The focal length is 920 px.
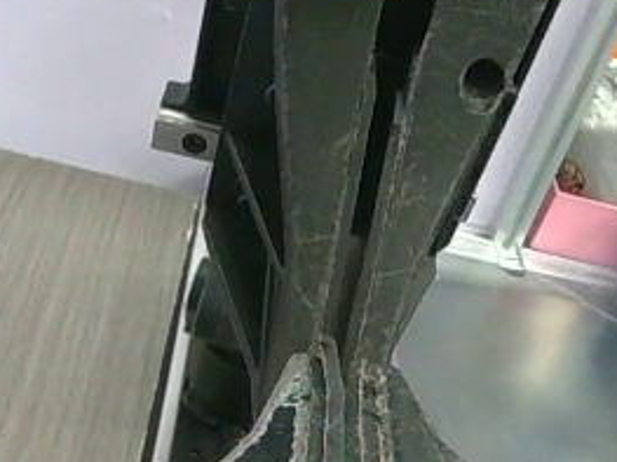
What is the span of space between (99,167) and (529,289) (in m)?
0.407

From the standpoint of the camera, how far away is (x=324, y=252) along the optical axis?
6.34 inches

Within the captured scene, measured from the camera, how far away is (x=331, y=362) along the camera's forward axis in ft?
0.521

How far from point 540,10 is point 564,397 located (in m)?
0.612

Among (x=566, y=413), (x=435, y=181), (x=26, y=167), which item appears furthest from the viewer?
(x=26, y=167)

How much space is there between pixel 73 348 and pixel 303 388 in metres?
0.541

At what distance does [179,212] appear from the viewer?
803 millimetres

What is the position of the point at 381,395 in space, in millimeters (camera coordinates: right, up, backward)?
(10, -22, -120)

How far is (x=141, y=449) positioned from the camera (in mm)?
580

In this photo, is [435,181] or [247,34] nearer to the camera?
[435,181]

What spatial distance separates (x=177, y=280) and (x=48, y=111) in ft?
0.684

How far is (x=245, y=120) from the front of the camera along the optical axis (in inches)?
7.65

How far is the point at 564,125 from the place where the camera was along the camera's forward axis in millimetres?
819

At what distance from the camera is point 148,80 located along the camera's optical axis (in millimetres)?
803

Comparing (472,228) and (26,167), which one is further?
(472,228)

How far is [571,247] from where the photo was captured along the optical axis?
88.9 cm

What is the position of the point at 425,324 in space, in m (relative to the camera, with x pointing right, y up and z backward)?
(0.098, -0.078, -0.759)

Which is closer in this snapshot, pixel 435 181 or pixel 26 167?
pixel 435 181

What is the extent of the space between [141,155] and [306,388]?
2.413 ft

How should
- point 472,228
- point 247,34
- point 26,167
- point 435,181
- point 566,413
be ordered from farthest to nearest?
point 472,228 > point 26,167 > point 566,413 > point 247,34 > point 435,181

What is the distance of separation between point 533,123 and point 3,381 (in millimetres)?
506

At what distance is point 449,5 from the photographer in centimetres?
16.2

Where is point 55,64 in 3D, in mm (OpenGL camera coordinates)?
(-212, 139, -796)
